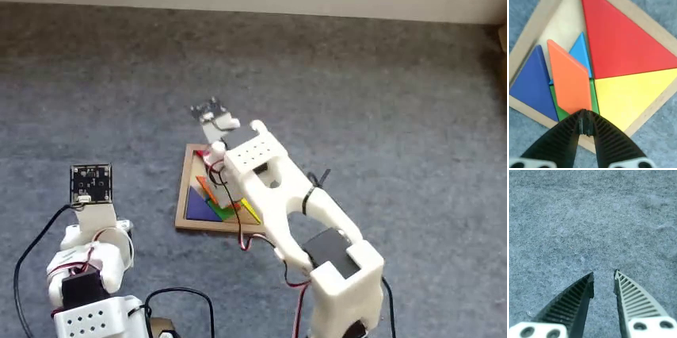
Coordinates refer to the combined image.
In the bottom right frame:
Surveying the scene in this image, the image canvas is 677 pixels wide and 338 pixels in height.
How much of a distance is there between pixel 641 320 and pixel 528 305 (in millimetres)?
139

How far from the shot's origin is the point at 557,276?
0.175 metres

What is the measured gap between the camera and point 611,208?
179 millimetres

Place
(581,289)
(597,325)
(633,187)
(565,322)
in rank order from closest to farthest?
(565,322), (581,289), (597,325), (633,187)

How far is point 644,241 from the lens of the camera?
0.539ft

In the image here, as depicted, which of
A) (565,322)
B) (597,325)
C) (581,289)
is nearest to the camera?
(565,322)

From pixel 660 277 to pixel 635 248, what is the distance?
38 millimetres

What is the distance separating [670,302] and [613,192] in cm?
13.2

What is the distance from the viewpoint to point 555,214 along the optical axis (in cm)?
19.1

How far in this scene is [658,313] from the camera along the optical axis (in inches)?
3.08

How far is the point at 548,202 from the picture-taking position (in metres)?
0.196

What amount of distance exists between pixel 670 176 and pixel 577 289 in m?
0.162

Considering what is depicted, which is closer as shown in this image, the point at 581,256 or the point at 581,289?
the point at 581,289

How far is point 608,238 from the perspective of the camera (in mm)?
172

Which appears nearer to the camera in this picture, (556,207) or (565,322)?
(565,322)

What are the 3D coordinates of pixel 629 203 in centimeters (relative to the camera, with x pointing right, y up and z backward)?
(4.1, 5.7, -17.6)

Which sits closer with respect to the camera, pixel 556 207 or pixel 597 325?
pixel 597 325

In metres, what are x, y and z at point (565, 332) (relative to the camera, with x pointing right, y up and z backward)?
(-0.012, -0.035, -0.073)

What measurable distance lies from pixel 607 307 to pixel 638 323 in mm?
89

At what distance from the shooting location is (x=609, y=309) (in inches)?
6.22

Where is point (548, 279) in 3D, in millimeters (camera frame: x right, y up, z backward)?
(-49, -28, -177)

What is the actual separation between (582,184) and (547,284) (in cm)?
12.3

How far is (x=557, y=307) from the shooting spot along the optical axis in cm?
9.2
